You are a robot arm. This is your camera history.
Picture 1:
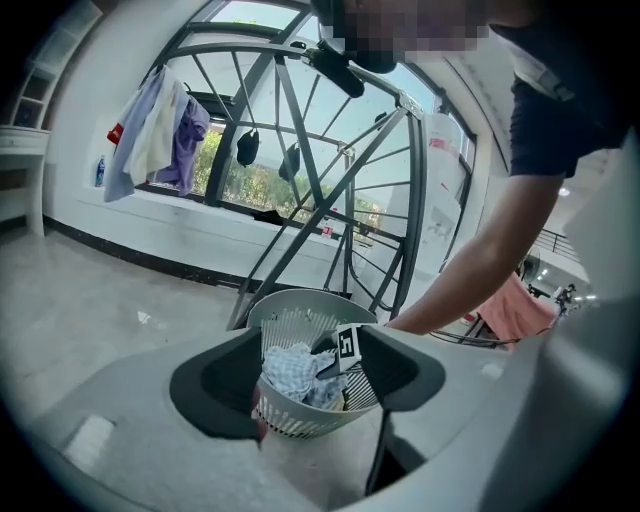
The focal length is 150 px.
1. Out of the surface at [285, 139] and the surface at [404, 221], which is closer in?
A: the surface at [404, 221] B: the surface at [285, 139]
A: the surface at [404, 221]
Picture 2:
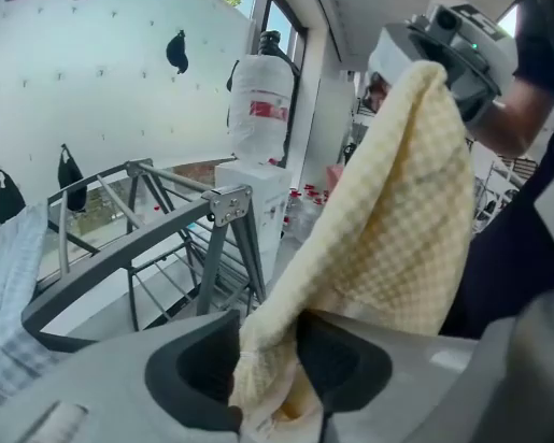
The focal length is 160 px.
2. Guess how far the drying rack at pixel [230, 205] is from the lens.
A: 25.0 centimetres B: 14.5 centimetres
A: 25.0 centimetres
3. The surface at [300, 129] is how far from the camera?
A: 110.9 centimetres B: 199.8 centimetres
B: 199.8 centimetres
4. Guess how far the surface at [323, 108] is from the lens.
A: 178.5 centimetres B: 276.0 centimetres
A: 178.5 centimetres
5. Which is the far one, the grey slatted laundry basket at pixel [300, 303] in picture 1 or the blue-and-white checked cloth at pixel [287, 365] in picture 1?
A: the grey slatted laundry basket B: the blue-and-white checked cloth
A: the grey slatted laundry basket
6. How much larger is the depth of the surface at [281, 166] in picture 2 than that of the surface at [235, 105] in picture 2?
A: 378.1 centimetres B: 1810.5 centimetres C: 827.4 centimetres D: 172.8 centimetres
D: 172.8 centimetres
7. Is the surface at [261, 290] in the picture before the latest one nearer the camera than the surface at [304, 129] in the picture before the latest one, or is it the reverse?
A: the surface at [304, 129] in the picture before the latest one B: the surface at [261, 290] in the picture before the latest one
A: the surface at [304, 129] in the picture before the latest one
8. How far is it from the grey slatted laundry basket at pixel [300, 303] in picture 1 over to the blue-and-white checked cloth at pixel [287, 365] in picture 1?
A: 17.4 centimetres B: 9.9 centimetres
A: 17.4 centimetres
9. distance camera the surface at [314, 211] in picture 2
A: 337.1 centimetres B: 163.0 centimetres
B: 163.0 centimetres
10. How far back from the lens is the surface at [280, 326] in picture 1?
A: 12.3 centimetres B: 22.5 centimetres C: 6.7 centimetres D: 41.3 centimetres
D: 41.3 centimetres
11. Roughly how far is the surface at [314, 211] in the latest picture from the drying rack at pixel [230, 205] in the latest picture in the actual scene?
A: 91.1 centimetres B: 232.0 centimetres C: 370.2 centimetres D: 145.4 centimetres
D: 145.4 centimetres
